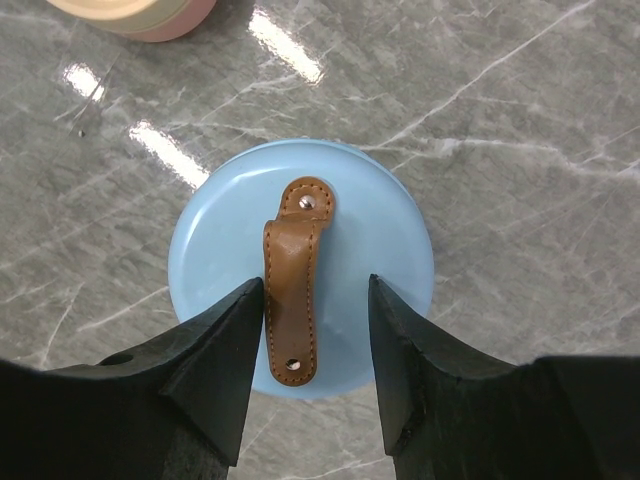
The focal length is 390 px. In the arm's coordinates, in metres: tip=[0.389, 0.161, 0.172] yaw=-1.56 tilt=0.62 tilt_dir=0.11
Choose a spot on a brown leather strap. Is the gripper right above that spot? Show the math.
Brown leather strap: pixel (292, 235)
Where the gripper would land: (313, 286)
Error right in the image: about -0.005 m
Error up in the image: about 0.024 m
Image right, in the arm's axes = (cos(yaw), sin(yaw)) = (cos(-1.56), sin(-1.56)) = (0.011, -1.000)
Image up, in the arm's axes = (-sin(yaw), cos(yaw)) = (1.000, 0.011)
Move = error right * image right + error up * image up = -0.005 * (0.011, -1.000) + 0.024 * (1.000, 0.011) = (0.024, 0.005) m
Goal = tip + move = (0.389, 0.161) + (0.024, 0.005) = (0.413, 0.166) m
Distance to move = sqrt(0.024^2 + 0.005^2) = 0.025 m
Lined up (within 0.02 m)? 0.025 >= 0.02, so no
